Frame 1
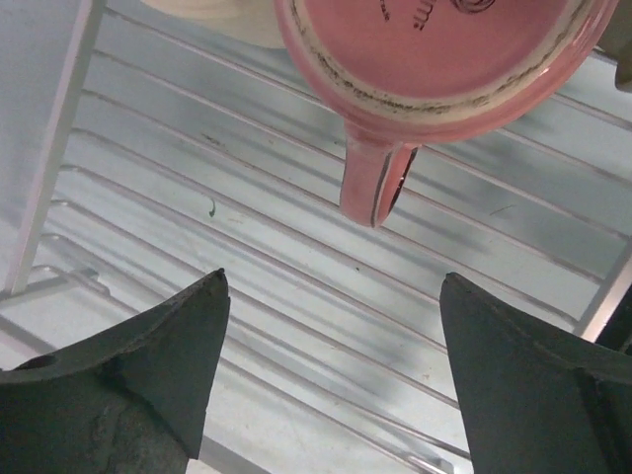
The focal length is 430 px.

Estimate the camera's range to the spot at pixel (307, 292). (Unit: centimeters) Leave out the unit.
28.9
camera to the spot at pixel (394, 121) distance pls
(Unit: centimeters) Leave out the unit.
11.3
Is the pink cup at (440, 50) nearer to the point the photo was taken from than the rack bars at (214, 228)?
Yep
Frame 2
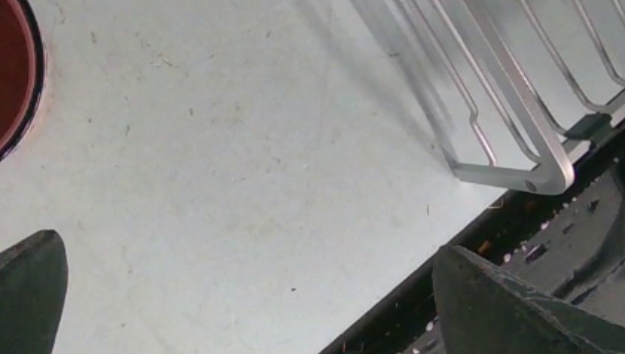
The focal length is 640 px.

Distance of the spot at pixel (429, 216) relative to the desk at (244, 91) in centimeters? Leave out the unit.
13.7
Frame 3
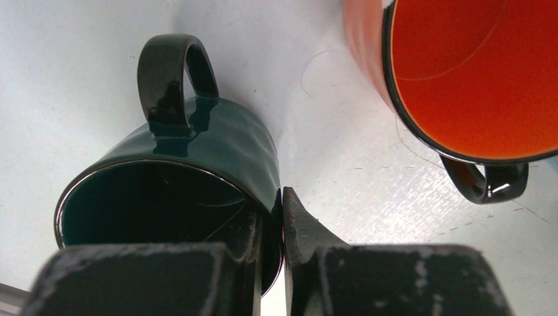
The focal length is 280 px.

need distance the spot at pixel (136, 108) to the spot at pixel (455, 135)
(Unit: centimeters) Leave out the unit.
17.1
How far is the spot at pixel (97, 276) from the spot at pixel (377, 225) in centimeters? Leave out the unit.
21.2
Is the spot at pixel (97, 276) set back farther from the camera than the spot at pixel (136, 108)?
Nope
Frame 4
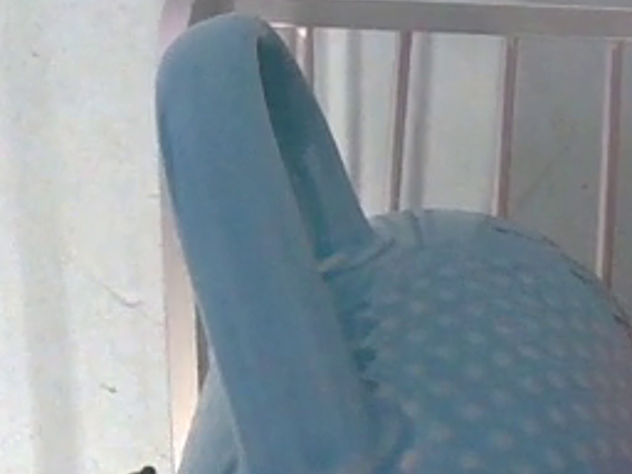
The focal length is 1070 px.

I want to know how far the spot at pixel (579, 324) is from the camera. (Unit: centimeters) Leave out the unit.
13.5
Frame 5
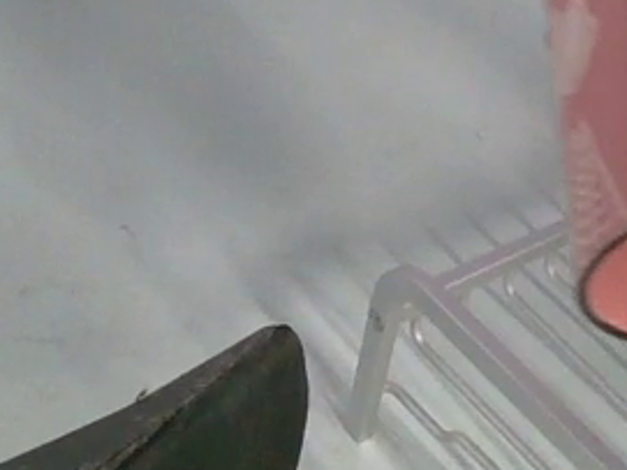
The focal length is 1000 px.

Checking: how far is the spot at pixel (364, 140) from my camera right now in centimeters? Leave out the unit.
52.8
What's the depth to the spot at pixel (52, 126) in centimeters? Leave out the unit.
51.0
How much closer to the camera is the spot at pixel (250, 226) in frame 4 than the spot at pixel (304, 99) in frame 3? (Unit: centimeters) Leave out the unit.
4.4
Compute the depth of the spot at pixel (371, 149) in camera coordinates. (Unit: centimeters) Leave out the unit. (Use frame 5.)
52.2
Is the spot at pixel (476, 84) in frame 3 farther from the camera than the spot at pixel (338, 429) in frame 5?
Nope
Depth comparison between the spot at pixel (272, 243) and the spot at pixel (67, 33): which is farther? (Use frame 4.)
spot at pixel (67, 33)
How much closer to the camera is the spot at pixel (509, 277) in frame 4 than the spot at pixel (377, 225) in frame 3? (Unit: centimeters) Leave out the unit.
8.0
